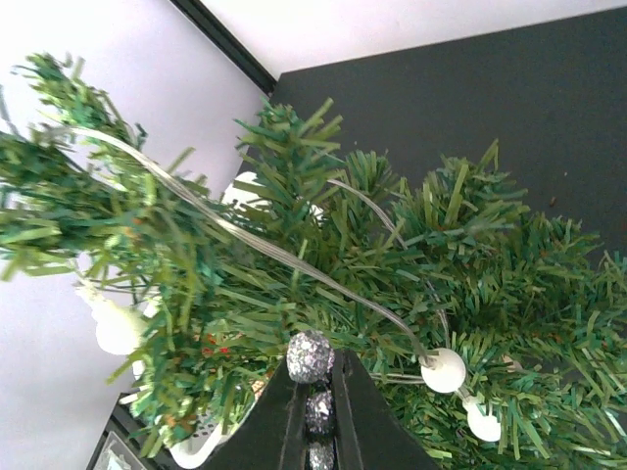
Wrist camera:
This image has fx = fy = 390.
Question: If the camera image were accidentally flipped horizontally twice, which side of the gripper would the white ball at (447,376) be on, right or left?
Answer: right

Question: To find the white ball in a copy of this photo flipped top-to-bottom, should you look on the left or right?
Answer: right

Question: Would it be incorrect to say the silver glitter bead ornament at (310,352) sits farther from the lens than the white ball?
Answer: yes

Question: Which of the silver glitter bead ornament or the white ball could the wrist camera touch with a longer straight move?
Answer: the white ball

